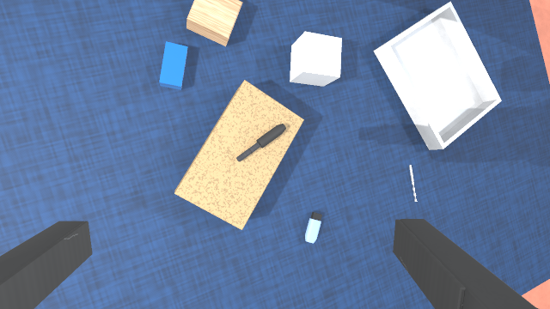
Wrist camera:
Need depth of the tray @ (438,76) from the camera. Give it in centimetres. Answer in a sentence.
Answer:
The depth is 48.4 cm.
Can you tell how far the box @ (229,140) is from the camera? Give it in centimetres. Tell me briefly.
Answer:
34.4 cm from the camera.
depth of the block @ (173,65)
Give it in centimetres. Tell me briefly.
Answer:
35.9 cm, roughly.
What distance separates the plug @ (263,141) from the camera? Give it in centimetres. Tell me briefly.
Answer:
34.3 cm or so.
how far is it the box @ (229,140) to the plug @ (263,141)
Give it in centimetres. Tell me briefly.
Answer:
Roughly 3.8 cm.
